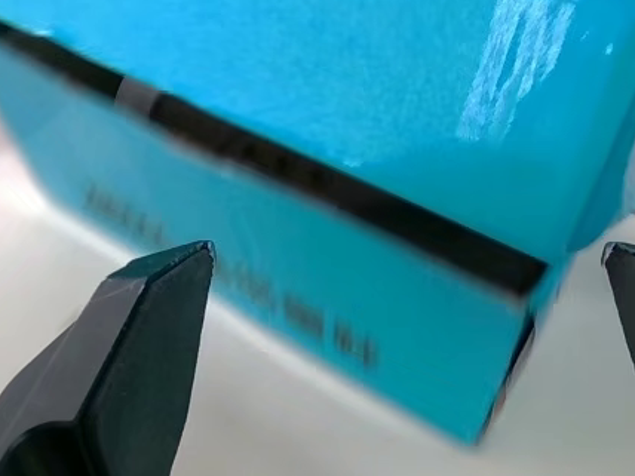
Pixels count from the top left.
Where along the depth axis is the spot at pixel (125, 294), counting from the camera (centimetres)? That's 7.8 centimetres.
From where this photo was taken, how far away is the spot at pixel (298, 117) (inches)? It's about 4.6 inches away.
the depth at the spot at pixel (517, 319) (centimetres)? About 11.6 centimetres.
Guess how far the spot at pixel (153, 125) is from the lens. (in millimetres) I'd estimate 149 millimetres.
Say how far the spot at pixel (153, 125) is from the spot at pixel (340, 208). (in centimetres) ~5.6 centimetres
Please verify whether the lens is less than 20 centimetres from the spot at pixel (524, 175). yep
